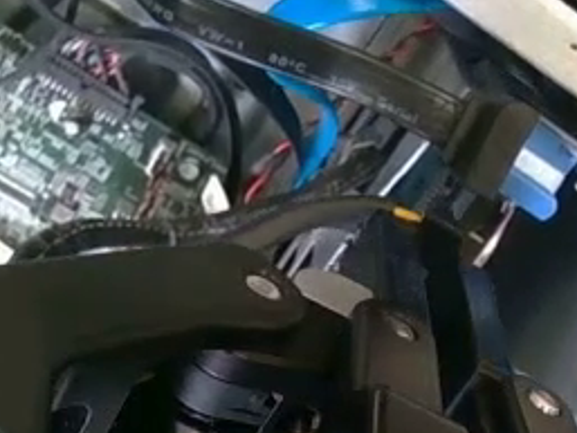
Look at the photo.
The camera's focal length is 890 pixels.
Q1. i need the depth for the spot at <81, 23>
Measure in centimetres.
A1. 29.8

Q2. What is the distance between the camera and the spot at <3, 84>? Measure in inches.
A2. 12.2

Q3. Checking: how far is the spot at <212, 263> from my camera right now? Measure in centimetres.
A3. 11.6

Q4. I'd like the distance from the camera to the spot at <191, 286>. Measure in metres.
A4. 0.110

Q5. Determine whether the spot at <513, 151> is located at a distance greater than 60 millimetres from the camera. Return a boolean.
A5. true

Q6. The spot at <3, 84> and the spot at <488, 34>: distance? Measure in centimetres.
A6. 19.8

